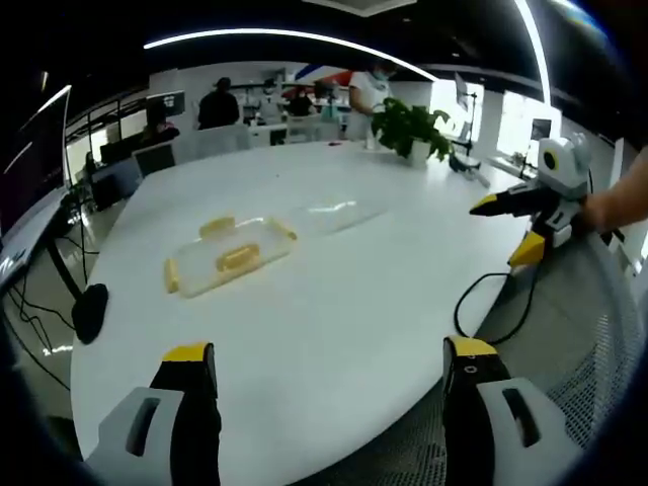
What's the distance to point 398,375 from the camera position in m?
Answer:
about 0.159 m
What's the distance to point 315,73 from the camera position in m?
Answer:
about 4.091 m
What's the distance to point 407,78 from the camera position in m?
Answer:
about 4.557 m
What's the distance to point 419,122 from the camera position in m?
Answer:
about 0.689 m
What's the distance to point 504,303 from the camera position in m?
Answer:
about 0.218 m
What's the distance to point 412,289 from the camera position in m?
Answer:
about 0.250 m
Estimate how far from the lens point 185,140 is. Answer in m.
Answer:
about 0.837 m
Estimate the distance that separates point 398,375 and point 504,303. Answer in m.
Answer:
about 0.196 m
